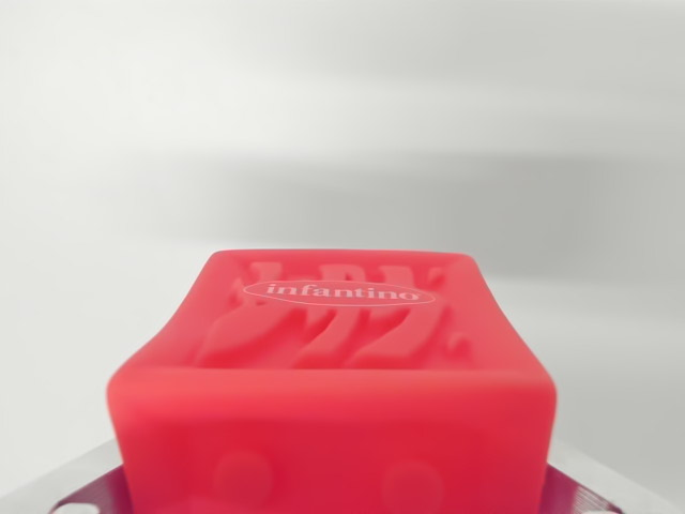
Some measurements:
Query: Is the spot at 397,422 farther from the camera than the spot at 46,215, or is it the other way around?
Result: The spot at 46,215
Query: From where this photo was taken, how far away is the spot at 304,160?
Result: Approx. 25.2 centimeters
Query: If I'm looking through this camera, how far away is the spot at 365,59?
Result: Approx. 23.9 centimeters
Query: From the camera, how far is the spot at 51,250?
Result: Approx. 26.5 centimeters
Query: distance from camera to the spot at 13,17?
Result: Approx. 23.6 centimeters
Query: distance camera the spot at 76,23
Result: Approx. 23.6 centimeters
